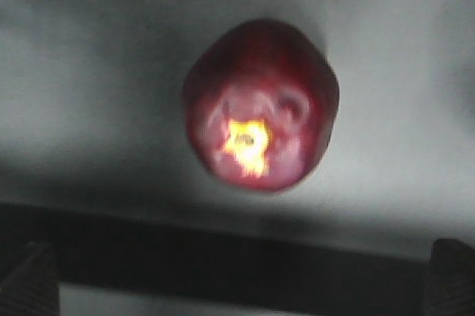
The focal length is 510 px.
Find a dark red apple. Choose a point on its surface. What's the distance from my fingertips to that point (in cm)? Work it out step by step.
Where the fingertips would meet: at (242, 277), depth ≈ 12.0 cm
Dark red apple: at (261, 93), depth ≈ 20.6 cm
Forward = object depth - fingertip depth = 20.6 - 12.0 = 8.6 cm
Right of the fingertips ≈ 0.7 cm
Down from the fingertips ≈ -5.3 cm
Straight-line distance = √(forward² + right² + down²) = √(8.6² + 0.7² + (-5.3)²) = 10.1 cm
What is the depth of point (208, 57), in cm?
23.0
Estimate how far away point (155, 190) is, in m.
0.302
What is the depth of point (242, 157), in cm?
21.2
